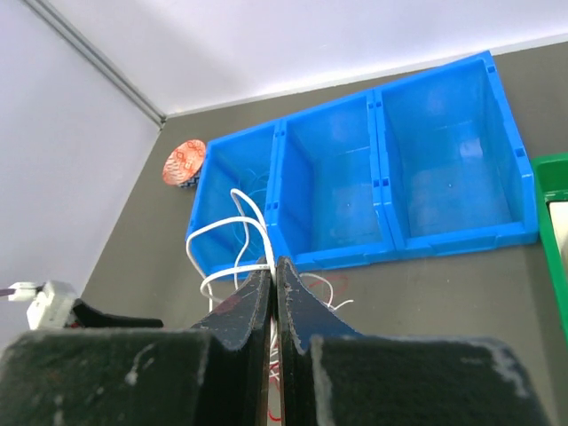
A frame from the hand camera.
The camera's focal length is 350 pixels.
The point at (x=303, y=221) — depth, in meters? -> 0.552m
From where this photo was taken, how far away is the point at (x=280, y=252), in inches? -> 19.4in
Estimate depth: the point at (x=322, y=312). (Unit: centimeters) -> 8.7cm
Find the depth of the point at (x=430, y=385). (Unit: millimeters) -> 31mm
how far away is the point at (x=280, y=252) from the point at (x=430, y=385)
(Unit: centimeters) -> 46.3cm
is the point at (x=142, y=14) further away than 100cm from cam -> no
